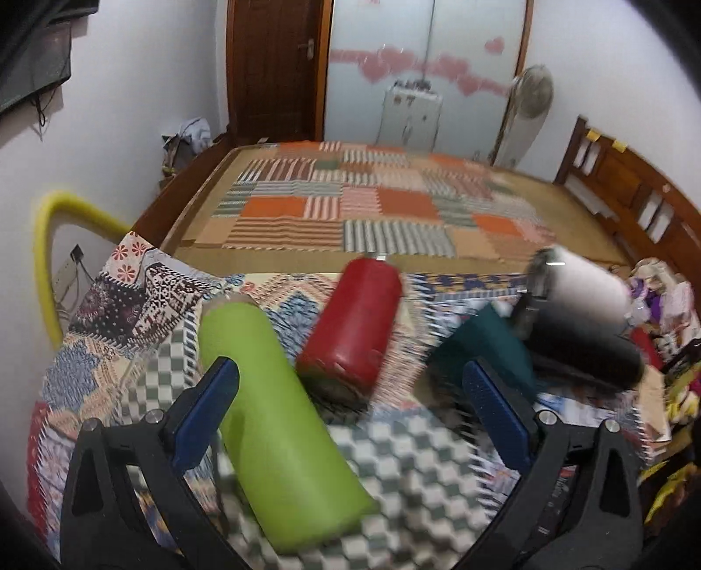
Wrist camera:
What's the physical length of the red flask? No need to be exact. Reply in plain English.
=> The longest side of the red flask is approximately 12 cm.
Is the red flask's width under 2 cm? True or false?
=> False
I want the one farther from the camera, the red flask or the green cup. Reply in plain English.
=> Ranking the red flask and the green cup by depth, the farther comes out as the red flask.
